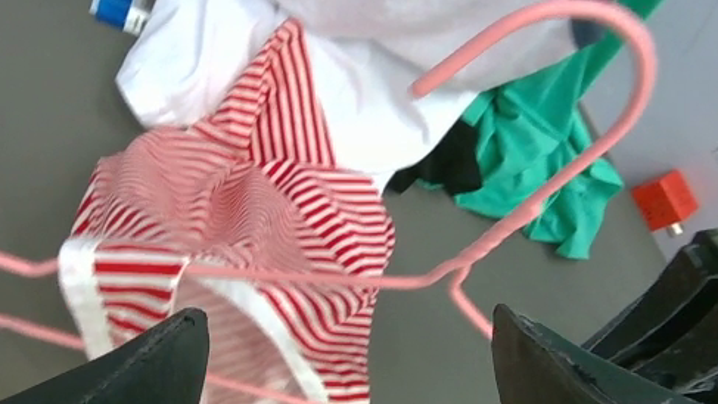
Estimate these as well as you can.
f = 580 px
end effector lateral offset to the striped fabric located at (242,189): left by 2.9 inches
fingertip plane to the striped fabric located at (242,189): 8.1 inches
